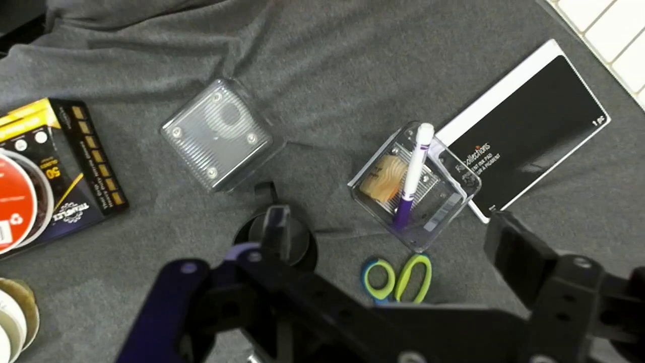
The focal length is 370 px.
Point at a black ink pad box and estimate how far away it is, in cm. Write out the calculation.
Pixel: (528, 136)
Edge pixels: (485, 92), (550, 171)
Apparent size = sqrt((550 - 485)^2 + (171 - 92)^2) = 102 px
Physical size ≈ 12.5 cm
Depth = focal length * physical size / apparent size = 370 * 12.5 / 102 = 45.3 cm
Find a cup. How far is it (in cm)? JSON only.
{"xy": [309, 255], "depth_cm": 41.6}
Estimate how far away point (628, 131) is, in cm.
46.7
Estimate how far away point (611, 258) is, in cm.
48.3
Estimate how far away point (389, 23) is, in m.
0.435
